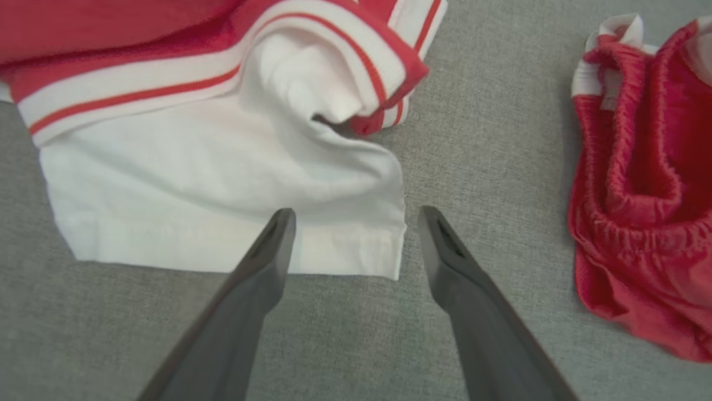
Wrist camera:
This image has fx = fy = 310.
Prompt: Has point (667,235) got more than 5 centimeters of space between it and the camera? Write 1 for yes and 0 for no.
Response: 1

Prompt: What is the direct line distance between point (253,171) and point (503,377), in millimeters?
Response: Around 89 millimeters.

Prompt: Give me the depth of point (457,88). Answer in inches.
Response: Around 6.1 inches.

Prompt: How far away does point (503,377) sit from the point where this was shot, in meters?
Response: Around 0.058 meters.

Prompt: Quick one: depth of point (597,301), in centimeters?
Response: Around 14.7 centimeters.

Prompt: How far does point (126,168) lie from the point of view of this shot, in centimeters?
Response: Around 10.8 centimeters.

